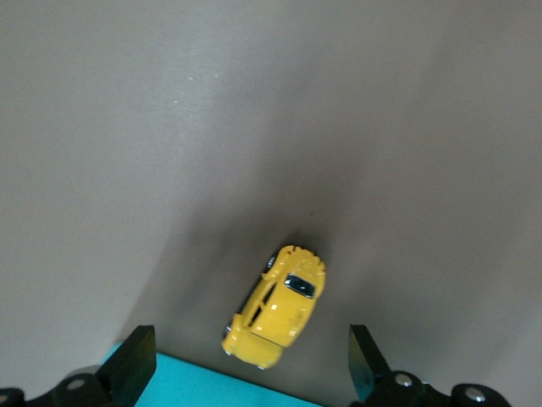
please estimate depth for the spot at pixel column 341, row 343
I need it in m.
About 0.285 meters.

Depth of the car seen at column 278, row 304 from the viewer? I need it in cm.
I'd say 22.9 centimeters.

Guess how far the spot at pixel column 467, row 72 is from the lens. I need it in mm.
Estimated at 241 millimeters.

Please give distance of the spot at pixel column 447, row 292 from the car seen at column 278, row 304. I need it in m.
About 0.158 meters, straight-line.

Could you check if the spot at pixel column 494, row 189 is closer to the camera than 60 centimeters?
Yep.

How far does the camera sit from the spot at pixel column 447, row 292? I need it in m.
Approximately 0.284 meters.

